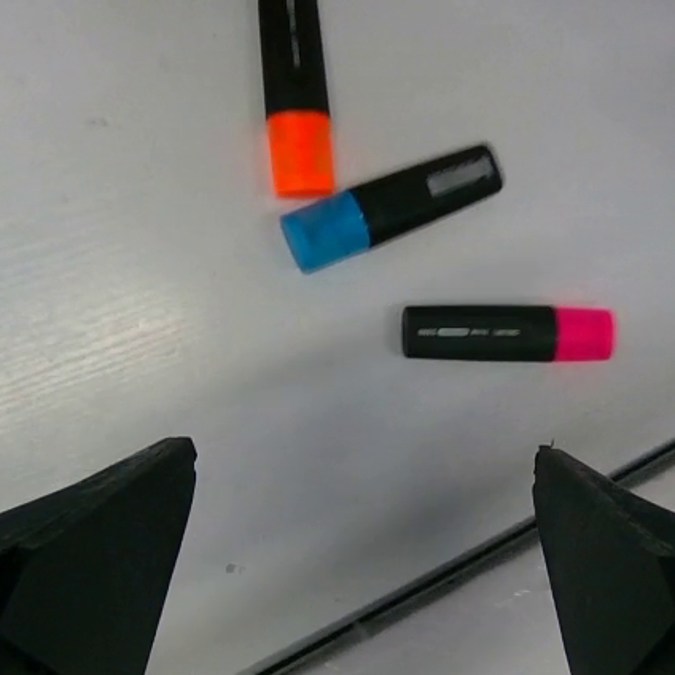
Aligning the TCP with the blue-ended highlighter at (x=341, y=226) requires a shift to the left.
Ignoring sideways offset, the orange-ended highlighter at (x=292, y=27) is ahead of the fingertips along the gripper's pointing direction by one hundred ninety-six millimetres.
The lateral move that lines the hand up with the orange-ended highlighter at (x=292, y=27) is thirty-four millimetres left.
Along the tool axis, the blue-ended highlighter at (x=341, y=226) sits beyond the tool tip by one hundred thirty-eight millimetres.
